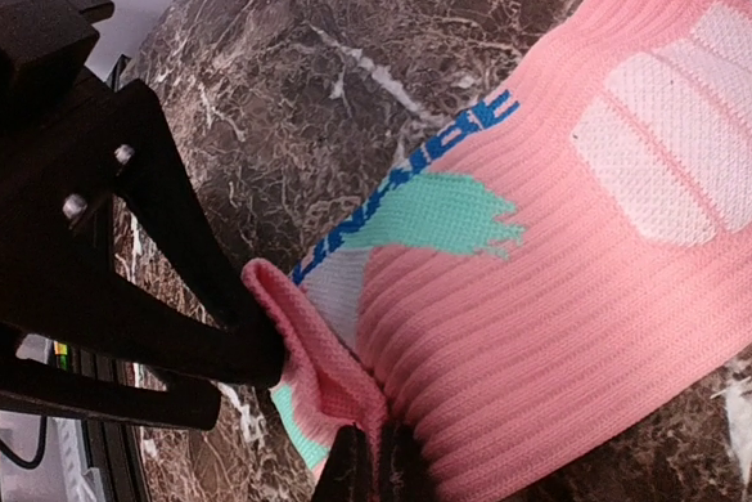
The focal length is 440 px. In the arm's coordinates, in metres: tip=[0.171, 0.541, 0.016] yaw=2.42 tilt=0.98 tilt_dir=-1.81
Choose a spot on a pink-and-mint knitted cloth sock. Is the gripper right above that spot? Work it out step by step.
Pink-and-mint knitted cloth sock: pixel (582, 246)
Where the gripper would land: (373, 445)
Error right in the image ~ 0.051 m
Error up in the image ~ 0.039 m
Image right, in the arm's axes = (cos(yaw), sin(yaw)) = (cos(2.42), sin(2.42)) = (-0.751, 0.661)
Image up, in the arm's axes = (-sin(yaw), cos(yaw)) = (-0.661, -0.751)
Move = error right * image right + error up * image up = 0.051 * (-0.751, 0.661) + 0.039 * (-0.661, -0.751) = (-0.064, 0.004) m
Goal = tip + move = (0.171, 0.541) + (-0.064, 0.004) = (0.107, 0.545) m
Distance to move = sqrt((-0.064)**2 + 0.004**2) = 0.064 m
Lined up (within 0.02 m)? 0.064 >= 0.02, so no
